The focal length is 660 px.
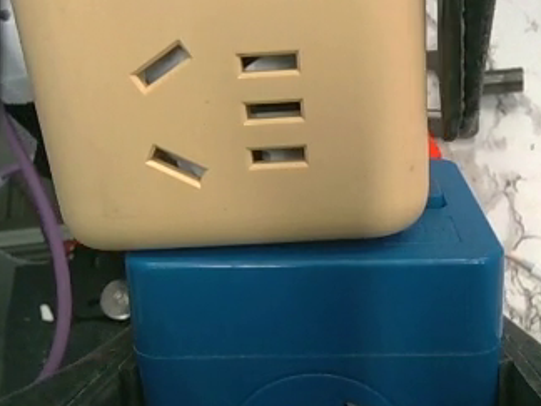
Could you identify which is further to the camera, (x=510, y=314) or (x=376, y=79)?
(x=510, y=314)

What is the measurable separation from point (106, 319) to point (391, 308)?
390mm

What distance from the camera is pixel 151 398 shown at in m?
0.11

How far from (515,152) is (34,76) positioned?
46.6 centimetres

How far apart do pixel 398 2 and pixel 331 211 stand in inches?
1.18

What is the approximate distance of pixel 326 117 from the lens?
90 millimetres

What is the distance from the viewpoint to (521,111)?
52.4 cm

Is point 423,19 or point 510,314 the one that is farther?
point 510,314

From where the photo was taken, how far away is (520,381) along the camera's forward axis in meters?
0.10

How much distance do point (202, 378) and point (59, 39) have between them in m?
0.05

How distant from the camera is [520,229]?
46.6 cm

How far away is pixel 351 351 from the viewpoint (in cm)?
10.0

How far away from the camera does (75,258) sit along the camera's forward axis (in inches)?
19.08

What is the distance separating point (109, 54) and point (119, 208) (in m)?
0.02

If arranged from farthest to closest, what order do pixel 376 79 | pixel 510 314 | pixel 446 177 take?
pixel 510 314 > pixel 446 177 > pixel 376 79

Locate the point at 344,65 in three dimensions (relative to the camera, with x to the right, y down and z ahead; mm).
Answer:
(10, -18, 88)

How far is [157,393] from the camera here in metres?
0.11

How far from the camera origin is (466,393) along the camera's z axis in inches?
3.96

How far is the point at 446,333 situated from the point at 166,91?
0.177ft

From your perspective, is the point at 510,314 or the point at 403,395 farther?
the point at 510,314

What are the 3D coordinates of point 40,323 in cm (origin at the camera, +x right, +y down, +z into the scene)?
(-15.5, 8.2, 46.4)

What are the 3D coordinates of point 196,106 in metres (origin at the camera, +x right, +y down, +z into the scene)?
(-0.010, -0.013, 0.092)

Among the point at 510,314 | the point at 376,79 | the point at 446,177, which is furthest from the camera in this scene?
the point at 510,314
